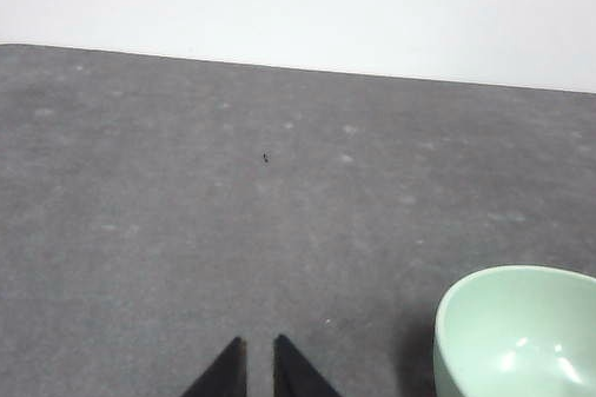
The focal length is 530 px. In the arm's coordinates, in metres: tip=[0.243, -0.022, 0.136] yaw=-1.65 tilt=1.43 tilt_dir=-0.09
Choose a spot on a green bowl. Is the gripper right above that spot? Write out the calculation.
Green bowl: pixel (541, 383)
Where the gripper would land: below the picture
Error right in the picture ≈ 0.156 m
Error up in the picture ≈ 0.115 m
Picture right, in the arm's axes = (cos(yaw), sin(yaw)) = (cos(-1.65), sin(-1.65)) = (-0.079, -0.997)
Picture up, in the arm's axes = (-sin(yaw), cos(yaw)) = (0.997, -0.079)
Move = error right × picture right + error up × picture up = 0.156 × (-0.079, -0.997) + 0.115 × (0.997, -0.079) = (0.102, -0.165) m
New position = tip + move = (0.243, -0.022) + (0.102, -0.165) = (0.345, -0.187) m
Length of the move = √(0.102² + (-0.165)²) = 0.194 m
Lined up (within 0.02 m)? 0.194 ≥ 0.02, so no
